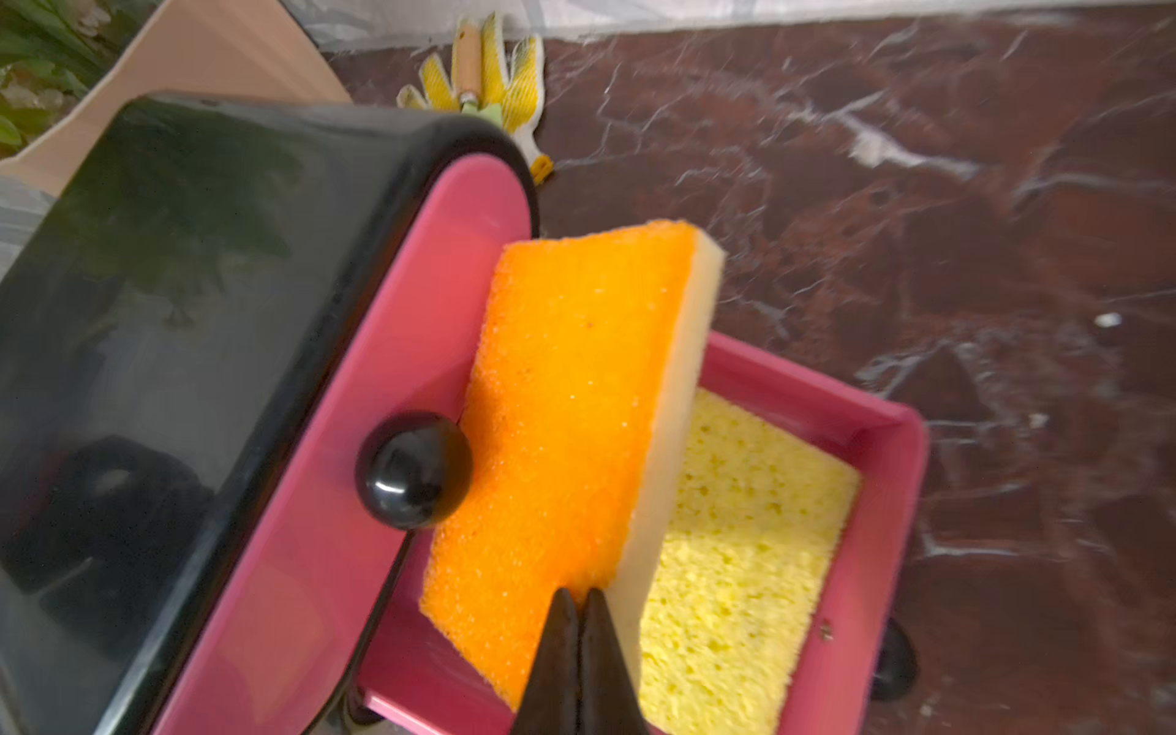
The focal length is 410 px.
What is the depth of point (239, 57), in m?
0.25
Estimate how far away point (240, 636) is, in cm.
9.6
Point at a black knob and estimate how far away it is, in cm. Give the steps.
Position in the image: (414, 468)
Endpoints: (357, 482), (471, 458)
Apparent span = sqrt((471 - 357)**2 + (482 - 458)**2) = 116 px
Actual span ~ 2.9 cm
Depth = focal length * actual span / apparent span = 410 * 2.9 / 116 = 10.2 cm
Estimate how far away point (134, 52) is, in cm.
21.1
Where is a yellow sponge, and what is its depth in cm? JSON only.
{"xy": [765, 493], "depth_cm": 17.3}
